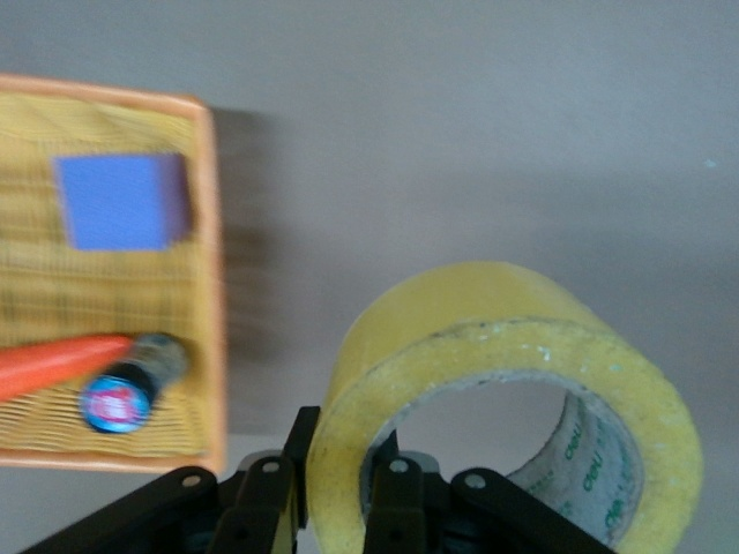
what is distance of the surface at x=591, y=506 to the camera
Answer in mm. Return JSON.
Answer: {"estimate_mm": 141}
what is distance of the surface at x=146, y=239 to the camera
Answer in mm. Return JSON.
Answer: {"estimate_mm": 293}
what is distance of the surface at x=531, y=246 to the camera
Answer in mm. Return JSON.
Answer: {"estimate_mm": 382}
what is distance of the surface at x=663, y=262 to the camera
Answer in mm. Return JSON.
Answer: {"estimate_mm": 393}
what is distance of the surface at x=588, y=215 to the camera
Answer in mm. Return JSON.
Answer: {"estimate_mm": 376}
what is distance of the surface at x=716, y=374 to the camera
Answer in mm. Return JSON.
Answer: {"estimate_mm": 431}
